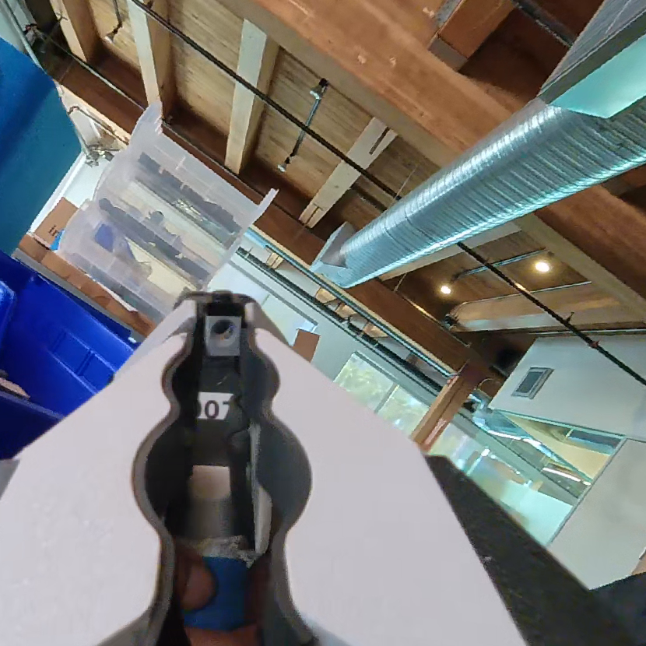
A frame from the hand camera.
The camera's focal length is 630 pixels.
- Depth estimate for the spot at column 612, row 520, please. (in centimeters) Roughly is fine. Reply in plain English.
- The distance between the lens and the spot at column 612, row 520 is 503 cm.
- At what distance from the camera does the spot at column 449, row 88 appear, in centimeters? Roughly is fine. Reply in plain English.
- The spot at column 449, row 88 sits 407 cm from the camera.
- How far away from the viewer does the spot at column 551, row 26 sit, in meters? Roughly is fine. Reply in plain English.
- The depth of the spot at column 551, row 26 is 2.94 m.
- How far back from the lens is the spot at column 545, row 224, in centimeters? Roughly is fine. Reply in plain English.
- The estimated depth of the spot at column 545, row 224 from the camera is 415 cm.
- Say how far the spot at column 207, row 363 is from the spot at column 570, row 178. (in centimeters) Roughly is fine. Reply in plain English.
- As the crow flies, the spot at column 207, row 363 to the spot at column 570, row 178 is 313 cm.
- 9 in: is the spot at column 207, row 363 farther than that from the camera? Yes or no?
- No.
